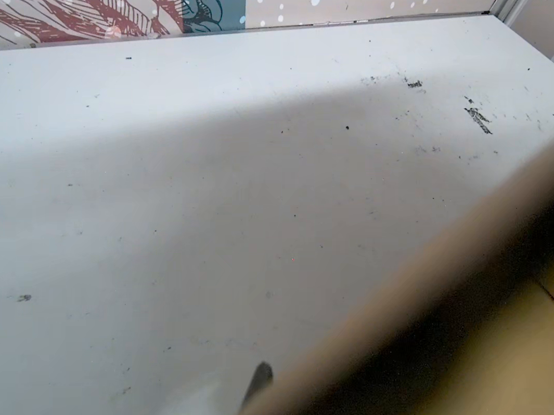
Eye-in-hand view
Question: Okay, how far behind point x=347, y=403 does point x=185, y=17 sit? Tell me briefly.
Answer: With point x=347, y=403 set to zero depth, point x=185, y=17 sits at 218 mm.

Question: please estimate depth for point x=132, y=386
Tell me briefly.
Answer: Point x=132, y=386 lies at roughly 224 mm from the camera.

Question: How far into the scene is point x=239, y=61, counting from the camera? Tell me briefly.
Answer: The estimated depth of point x=239, y=61 from the camera is 416 mm.

Question: how far away is point x=347, y=403 from point x=239, y=61
Tell me briefly.
Answer: The actual distance between point x=239, y=61 and point x=347, y=403 is close to 349 mm.

Question: For this image, determine the depth of point x=292, y=259. Tell me briefly.
Answer: From the lens, point x=292, y=259 is about 287 mm away.

